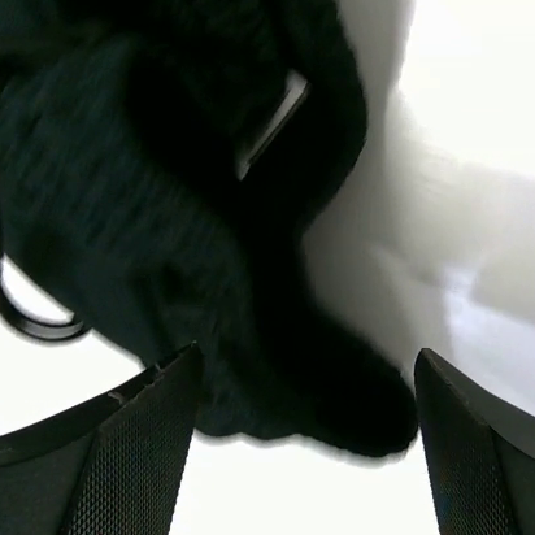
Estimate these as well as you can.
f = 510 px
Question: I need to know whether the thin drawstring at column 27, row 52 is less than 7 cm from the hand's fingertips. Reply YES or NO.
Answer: NO

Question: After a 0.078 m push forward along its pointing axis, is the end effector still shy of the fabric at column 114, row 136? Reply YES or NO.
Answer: NO

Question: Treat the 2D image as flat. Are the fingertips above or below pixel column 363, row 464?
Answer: The fingertips appear above pixel column 363, row 464 in the 2D image.

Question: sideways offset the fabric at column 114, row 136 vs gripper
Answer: Taken left-right from the claw, the fabric at column 114, row 136 is located 52 mm to the left.

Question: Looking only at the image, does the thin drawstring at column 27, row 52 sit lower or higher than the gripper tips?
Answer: The thin drawstring at column 27, row 52 is higher in the image.

